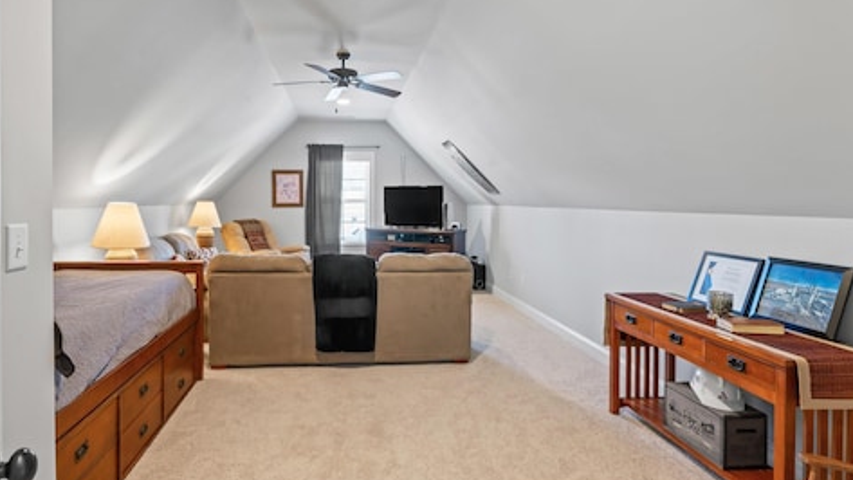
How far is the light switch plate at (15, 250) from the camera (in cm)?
129.0
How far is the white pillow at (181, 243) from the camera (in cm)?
568.4
